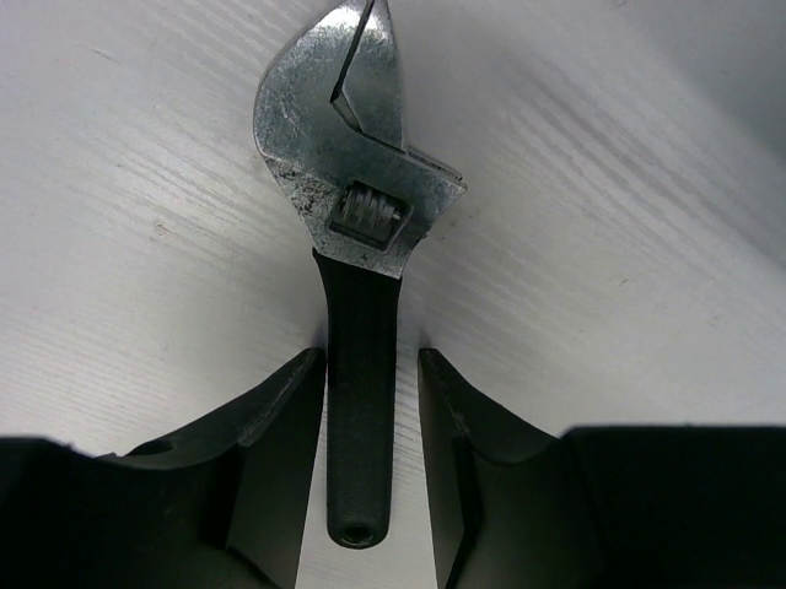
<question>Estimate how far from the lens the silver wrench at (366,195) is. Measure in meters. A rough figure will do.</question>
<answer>0.11 meters</answer>
